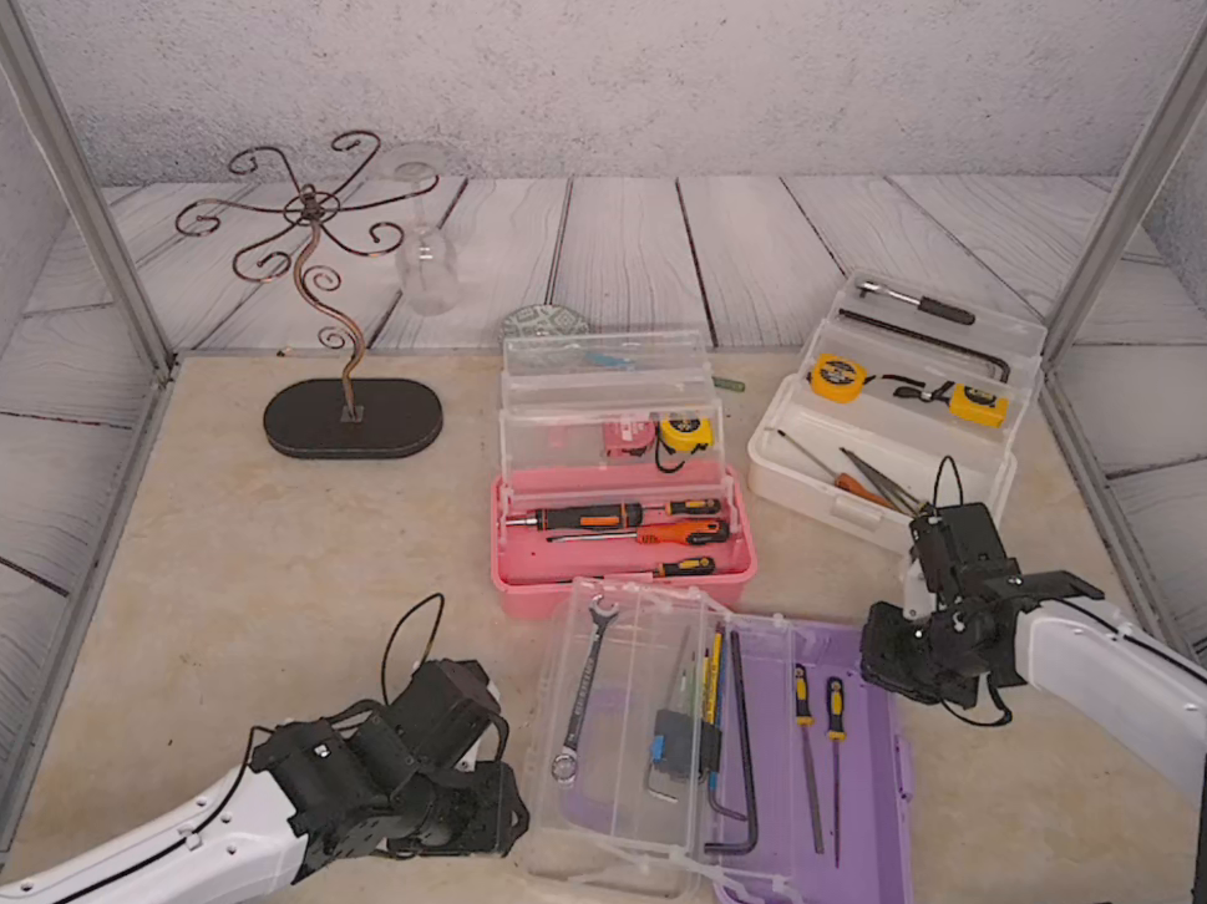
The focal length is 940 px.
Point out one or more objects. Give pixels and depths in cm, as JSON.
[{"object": "pink toolbox with clear lid", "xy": [612, 463], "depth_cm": 102.9}, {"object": "white open toolbox", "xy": [908, 396], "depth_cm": 108.0}, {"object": "orange handle screwdriver", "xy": [659, 532], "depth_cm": 103.5}, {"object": "yellow tape measure pink box", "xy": [699, 435], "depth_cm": 102.6}, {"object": "clear glass bottle", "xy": [427, 265], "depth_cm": 106.0}, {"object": "long black hex key", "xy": [1003, 367], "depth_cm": 105.9}]
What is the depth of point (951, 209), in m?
1.11
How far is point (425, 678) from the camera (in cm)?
63.8
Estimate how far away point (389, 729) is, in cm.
63.1
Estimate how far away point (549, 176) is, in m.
1.08
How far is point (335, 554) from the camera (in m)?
1.04
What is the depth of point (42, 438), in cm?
100.2
